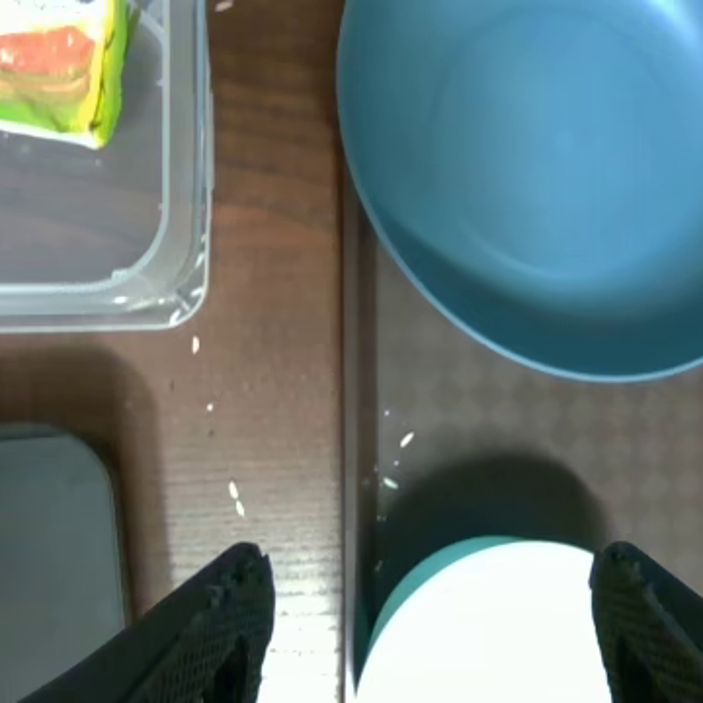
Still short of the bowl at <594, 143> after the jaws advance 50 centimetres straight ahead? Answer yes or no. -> no
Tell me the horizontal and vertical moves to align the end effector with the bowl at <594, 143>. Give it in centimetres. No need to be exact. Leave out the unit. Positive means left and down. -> (-7, -3)
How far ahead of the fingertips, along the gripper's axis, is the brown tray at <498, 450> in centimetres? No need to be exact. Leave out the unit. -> 15
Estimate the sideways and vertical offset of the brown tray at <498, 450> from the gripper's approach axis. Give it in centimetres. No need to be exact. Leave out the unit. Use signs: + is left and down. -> (-3, 8)
